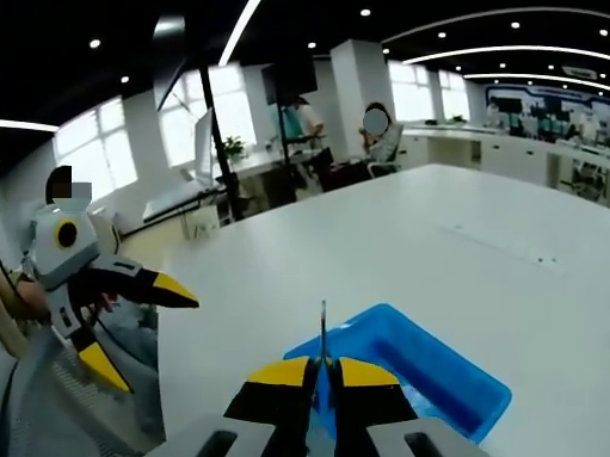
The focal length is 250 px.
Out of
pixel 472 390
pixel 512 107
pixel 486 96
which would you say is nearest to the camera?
pixel 472 390

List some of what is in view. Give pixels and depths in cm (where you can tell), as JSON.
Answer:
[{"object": "container", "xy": [467, 382], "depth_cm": 14.7}, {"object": "tweezers", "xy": [324, 333]}]

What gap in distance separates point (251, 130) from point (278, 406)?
4.46 meters

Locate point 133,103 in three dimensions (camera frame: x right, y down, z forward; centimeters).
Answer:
(-287.9, -208.4, 307.4)

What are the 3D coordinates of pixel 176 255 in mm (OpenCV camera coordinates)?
(-341, 70, 600)

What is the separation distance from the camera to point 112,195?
331.9 cm

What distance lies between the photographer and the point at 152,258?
98.38 inches

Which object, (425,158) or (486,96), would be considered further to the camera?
(486,96)

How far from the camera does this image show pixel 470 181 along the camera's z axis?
2.444 feet

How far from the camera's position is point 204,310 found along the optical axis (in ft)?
1.22

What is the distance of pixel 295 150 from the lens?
2.30m

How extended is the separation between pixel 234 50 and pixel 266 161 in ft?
9.10

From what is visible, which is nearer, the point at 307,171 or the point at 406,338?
the point at 406,338

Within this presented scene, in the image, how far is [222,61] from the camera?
3337 mm

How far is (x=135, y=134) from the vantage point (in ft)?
10.69

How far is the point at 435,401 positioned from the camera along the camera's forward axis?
0.17 meters

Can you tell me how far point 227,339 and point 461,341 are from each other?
0.966 feet

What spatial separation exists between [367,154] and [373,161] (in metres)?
0.09
